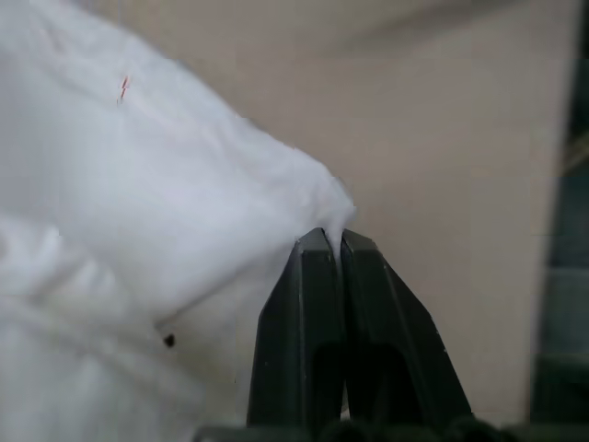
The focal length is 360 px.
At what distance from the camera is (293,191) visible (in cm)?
10.3

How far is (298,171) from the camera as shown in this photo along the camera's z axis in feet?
0.34

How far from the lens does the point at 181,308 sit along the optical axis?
0.324 feet

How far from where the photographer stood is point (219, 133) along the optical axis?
0.12 m

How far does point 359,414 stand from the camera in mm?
67

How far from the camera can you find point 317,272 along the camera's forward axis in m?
0.07

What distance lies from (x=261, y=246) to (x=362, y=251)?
3.3 centimetres

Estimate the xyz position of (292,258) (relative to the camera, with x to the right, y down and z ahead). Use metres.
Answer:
(0.000, 0.008, 0.080)

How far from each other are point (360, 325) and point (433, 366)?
0.01 meters

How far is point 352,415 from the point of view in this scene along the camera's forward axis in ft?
0.23

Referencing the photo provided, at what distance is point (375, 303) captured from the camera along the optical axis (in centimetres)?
6.7

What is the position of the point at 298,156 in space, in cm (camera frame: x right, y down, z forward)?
(0.1, -1.9, 10.5)

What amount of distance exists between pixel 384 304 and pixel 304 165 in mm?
50

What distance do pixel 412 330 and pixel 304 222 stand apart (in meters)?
0.04

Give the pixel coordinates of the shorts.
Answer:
(138, 184)
